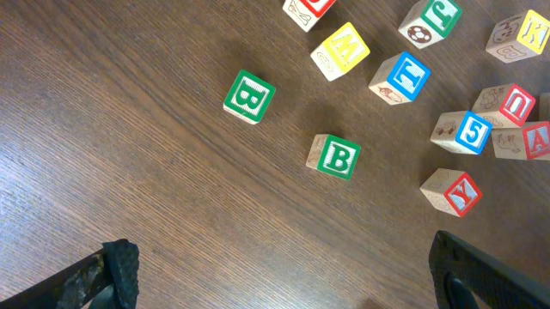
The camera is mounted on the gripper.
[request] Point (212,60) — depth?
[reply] About 22.8 cm.
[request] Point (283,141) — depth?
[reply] About 24.3 cm.
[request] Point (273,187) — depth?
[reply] About 24.4 cm.
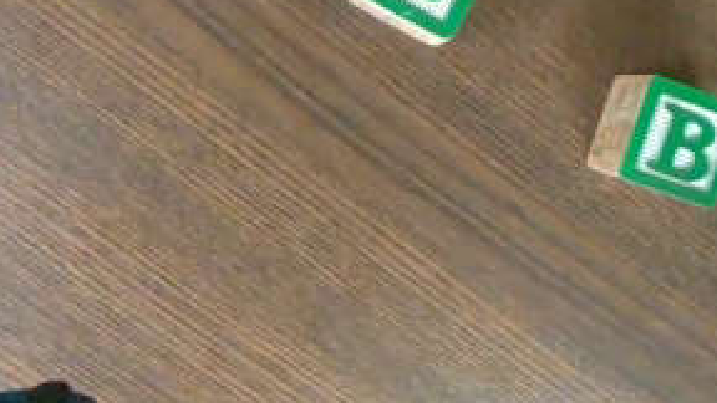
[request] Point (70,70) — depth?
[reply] About 23.7 cm.
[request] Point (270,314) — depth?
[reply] About 24.6 cm.
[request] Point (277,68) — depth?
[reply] About 23.6 cm.
